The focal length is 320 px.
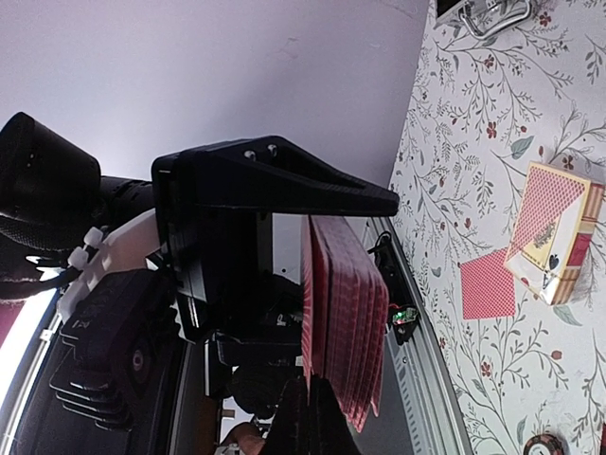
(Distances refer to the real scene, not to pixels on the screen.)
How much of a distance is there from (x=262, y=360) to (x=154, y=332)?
0.068 meters

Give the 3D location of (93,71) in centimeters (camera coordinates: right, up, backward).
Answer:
(-39.4, 28.7, -46.6)

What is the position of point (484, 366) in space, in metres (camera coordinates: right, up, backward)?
(0.179, -0.140, -0.267)

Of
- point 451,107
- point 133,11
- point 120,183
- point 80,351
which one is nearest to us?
point 80,351

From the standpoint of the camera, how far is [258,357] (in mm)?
150

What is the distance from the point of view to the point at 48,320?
576 millimetres

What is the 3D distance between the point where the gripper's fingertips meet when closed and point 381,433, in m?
0.541

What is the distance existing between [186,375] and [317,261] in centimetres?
471.7

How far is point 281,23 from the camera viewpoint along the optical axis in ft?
1.516

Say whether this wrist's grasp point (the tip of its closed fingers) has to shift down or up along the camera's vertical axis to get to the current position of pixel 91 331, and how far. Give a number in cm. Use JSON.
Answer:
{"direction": "up", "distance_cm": 2.3}

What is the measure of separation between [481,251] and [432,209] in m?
0.127

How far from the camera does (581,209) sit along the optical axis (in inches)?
6.06

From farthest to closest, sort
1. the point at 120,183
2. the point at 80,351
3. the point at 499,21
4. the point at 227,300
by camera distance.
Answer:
1. the point at 499,21
2. the point at 120,183
3. the point at 227,300
4. the point at 80,351

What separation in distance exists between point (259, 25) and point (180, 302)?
18.98 inches

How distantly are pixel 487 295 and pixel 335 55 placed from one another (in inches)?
17.43

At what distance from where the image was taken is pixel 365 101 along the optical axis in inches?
21.96

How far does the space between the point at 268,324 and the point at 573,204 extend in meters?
0.206

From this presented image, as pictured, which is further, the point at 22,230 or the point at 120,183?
the point at 120,183

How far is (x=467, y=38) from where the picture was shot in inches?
12.02

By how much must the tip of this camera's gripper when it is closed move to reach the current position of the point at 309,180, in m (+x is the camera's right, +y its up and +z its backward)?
(0.000, 0.070, -0.031)

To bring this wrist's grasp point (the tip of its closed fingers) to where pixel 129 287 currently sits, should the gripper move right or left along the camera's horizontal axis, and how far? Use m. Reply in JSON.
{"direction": "left", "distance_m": 0.059}

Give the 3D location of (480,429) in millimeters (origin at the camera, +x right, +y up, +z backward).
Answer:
(177, -205, -247)

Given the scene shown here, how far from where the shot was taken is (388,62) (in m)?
0.511

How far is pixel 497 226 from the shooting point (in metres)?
0.273

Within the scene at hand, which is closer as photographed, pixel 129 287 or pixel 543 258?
pixel 129 287

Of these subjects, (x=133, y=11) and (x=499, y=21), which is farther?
(x=133, y=11)

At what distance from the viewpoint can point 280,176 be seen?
11.9cm
